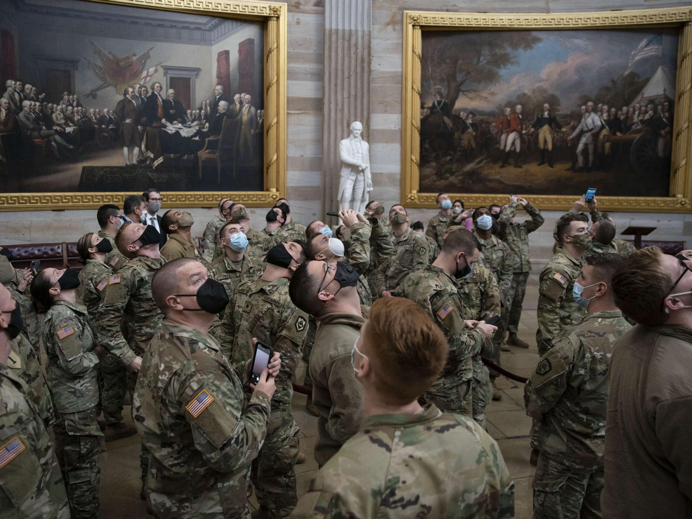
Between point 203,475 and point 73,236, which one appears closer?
point 203,475

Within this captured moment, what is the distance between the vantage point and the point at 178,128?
37.3ft

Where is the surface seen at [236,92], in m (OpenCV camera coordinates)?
(-2.26, -3.45, 11.73)

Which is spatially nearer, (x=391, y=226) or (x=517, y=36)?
(x=391, y=226)

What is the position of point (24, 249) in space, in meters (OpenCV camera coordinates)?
(-5.59, -0.17, 9.78)

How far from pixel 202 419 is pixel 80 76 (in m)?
10.2

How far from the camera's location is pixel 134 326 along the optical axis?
468cm

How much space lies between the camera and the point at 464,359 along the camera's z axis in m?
4.03

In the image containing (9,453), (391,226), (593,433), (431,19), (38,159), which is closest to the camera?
(9,453)

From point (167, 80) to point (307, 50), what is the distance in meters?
2.94

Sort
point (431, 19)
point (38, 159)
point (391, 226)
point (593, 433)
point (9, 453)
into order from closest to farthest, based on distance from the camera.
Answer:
point (9, 453), point (593, 433), point (391, 226), point (38, 159), point (431, 19)

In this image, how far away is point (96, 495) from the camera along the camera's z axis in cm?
372

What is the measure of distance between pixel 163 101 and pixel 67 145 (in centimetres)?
200

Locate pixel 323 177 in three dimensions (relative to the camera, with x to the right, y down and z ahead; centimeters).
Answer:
(-49, -176, 1223)

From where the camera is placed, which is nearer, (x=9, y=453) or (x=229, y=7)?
(x=9, y=453)

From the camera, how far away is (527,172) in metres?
13.2

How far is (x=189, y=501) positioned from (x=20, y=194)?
949 centimetres

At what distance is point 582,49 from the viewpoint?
1289 cm

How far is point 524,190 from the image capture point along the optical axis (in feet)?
43.3

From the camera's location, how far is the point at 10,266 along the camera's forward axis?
355cm

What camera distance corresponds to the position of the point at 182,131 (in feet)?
37.5

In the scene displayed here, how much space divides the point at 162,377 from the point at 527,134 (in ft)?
40.4

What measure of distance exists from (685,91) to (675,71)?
1.77ft
